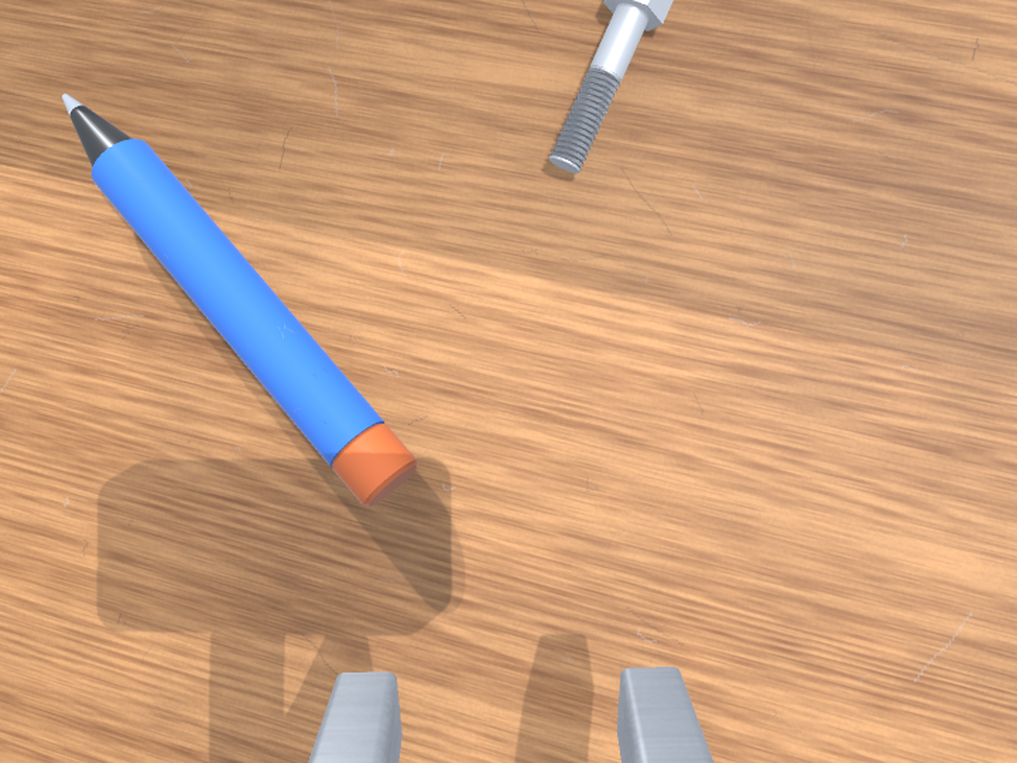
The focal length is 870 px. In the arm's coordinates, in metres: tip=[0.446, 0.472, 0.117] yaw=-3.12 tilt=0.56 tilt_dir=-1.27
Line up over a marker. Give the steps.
Marker: pixel (245, 310)
Where the gripper would land: (546, 632)
Error right in the picture ≈ -0.065 m
Error up in the picture ≈ 0.073 m
Picture right, in the arm's axes = (cos(yaw), sin(yaw)) = (cos(-3.12), sin(-3.12)) = (-1.000, -0.022)
Picture up, in the arm's axes = (-sin(yaw), cos(yaw)) = (0.022, -1.000)
Move = error right × picture right + error up × picture up = -0.065 × (-1.000, -0.022) + 0.073 × (0.022, -1.000) = (0.067, -0.072) m
Target = tip + move = (0.446, 0.472) + (0.067, -0.072) = (0.513, 0.400) m
Distance to move = √(0.067² + (-0.072)²) = 0.098 m
Lined up before moving (within 0.02 m)? 0.098 ≥ 0.02, so no
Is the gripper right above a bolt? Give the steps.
Bolt: pixel (605, 77)
Where the gripper would land: (546, 632)
Error right in the picture ≈ 0.016 m
Error up in the picture ≈ 0.123 m
Picture right, in the arm's axes = (cos(yaw), sin(yaw)) = (cos(-3.12), sin(-3.12)) = (-1.000, -0.022)
Picture up, in the arm's axes = (-sin(yaw), cos(yaw)) = (0.022, -1.000)
Move = error right × picture right + error up × picture up = 0.016 × (-1.000, -0.022) + 0.123 × (0.022, -1.000) = (-0.013, -0.123) m
Target = tip + move = (0.446, 0.472) + (-0.013, -0.123) = (0.433, 0.349) m
Distance to move = √((-0.013)² + (-0.123)²) = 0.124 m
Lined up (within 0.02 m)? 0.124 ≥ 0.02, so no
